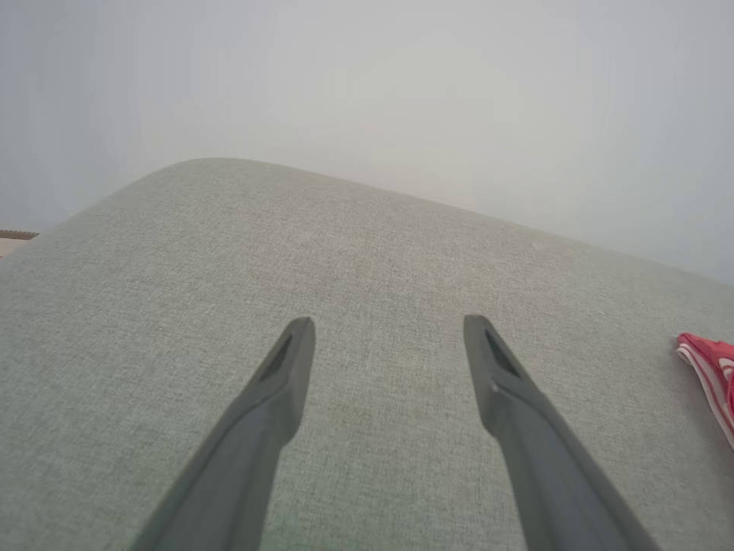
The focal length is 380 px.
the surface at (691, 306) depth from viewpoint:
30.8 cm
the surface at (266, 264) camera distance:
28.4 cm
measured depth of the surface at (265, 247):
30.0 cm
